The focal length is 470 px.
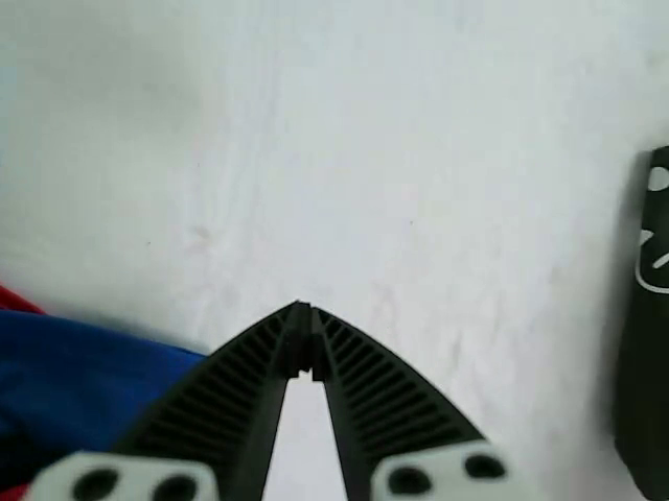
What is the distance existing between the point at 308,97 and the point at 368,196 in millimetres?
47

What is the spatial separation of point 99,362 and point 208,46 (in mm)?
141

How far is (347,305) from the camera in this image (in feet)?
0.69

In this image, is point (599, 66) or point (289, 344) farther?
point (599, 66)

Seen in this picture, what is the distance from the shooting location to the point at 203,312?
211 mm

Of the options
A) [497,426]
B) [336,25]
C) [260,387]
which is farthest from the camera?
[497,426]

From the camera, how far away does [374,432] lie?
87 mm

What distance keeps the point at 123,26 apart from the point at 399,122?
113 millimetres

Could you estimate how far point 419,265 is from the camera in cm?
20.7

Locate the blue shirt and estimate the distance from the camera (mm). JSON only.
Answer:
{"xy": [84, 376], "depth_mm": 207}

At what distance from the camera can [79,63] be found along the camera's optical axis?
0.18 metres

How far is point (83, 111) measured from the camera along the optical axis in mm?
189

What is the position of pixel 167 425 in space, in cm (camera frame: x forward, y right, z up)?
(8.6, -3.0, -3.2)

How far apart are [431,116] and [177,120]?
0.336 ft

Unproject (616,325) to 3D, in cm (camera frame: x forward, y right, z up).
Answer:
(21.6, 12.9, -3.4)

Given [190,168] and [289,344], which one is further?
[190,168]

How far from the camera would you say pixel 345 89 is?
0.19 meters

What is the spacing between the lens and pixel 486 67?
18.7 centimetres
